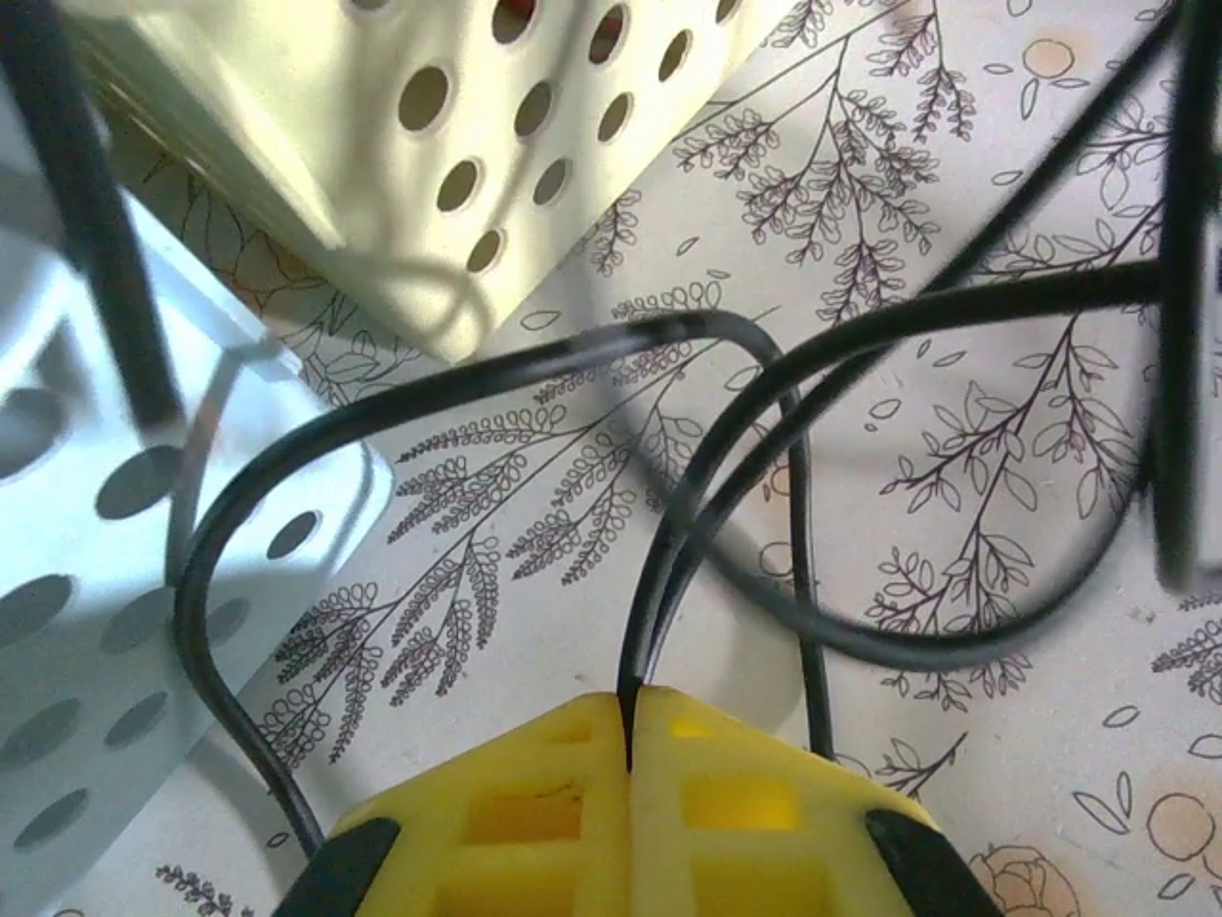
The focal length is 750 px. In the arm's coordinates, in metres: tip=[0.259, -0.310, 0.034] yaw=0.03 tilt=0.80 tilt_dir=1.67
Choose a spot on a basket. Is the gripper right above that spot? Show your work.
Basket: pixel (430, 148)
Spot straight below the gripper: (640, 730)
Gap right in the image ≈ -0.019 m
Gap up in the image ≈ 0.063 m
Image right, in the arm's axes = (cos(yaw), sin(yaw)) = (cos(0.03), sin(0.03)) = (1.000, 0.030)
Image up, in the arm's axes = (-sin(yaw), cos(yaw)) = (-0.030, 1.000)
Move = gap right · image right + gap up · image up = -0.019 · (1.000, 0.030) + 0.063 · (-0.030, 1.000) = (-0.021, 0.062) m
Goal = tip + move = (0.259, -0.310) + (-0.021, 0.062) = (0.238, -0.248) m
Length of the move = √((-0.021)² + 0.062²) = 0.065 m
Lined up (within 0.02 m)? 0.065 ≥ 0.02, so no
